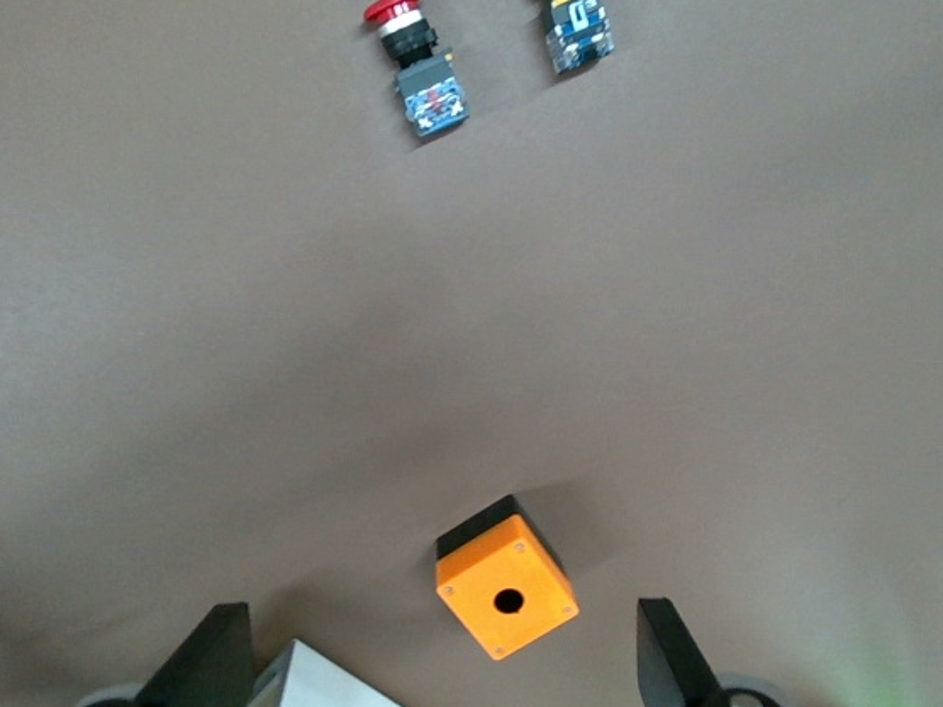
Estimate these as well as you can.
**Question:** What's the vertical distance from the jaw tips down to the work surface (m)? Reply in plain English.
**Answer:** The tips are 0.306 m up.

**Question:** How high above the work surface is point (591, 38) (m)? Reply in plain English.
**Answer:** Its height is 0.031 m.

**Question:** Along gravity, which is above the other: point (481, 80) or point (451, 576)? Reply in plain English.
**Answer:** It's point (451, 576).

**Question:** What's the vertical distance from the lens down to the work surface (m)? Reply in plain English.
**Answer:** It's 0.444 m up.

